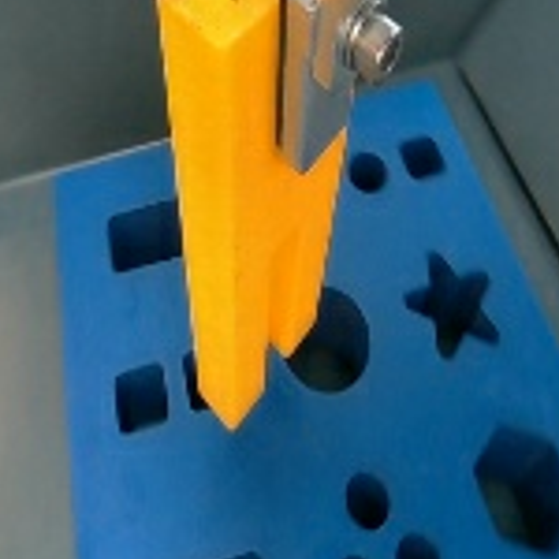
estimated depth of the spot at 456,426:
10.6 inches.
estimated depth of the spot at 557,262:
14.4 inches.
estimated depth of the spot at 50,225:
14.1 inches.
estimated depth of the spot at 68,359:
10.7 inches.
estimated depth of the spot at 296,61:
4.7 inches.
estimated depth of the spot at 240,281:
6.7 inches.
